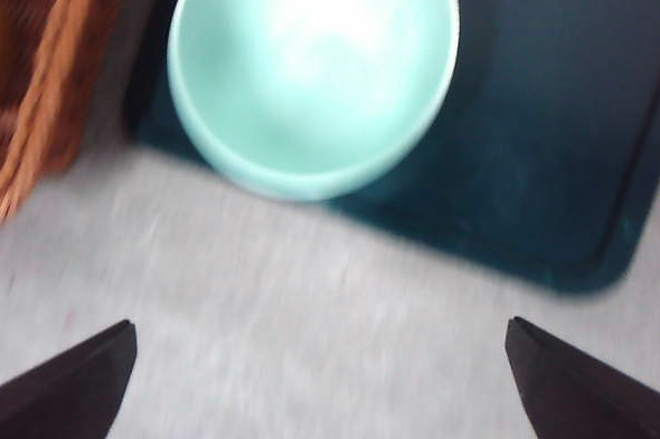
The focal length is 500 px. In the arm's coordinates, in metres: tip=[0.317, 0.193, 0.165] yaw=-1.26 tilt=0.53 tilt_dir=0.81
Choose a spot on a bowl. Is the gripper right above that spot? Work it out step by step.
Bowl: pixel (312, 65)
Spot straight below the gripper: (392, 297)
Offset right in the image ≈ -0.038 m
Offset up in the image ≈ 0.116 m
Image right, in the arm's axes = (cos(yaw), sin(yaw)) = (cos(-1.26), sin(-1.26)) = (0.306, -0.952)
Image up, in the arm's axes = (-sin(yaw), cos(yaw)) = (0.952, 0.306)
Move = offset right * image right + offset up * image up = -0.038 * (0.306, -0.952) + 0.116 * (0.952, 0.306) = (0.099, 0.072) m
Target = tip + move = (0.317, 0.193) + (0.099, 0.072) = (0.416, 0.265) m
Length of the move = sqrt(0.099^2 + 0.072^2) = 0.122 m
Lined up (within 0.02 m)? 0.122 >= 0.02, so no
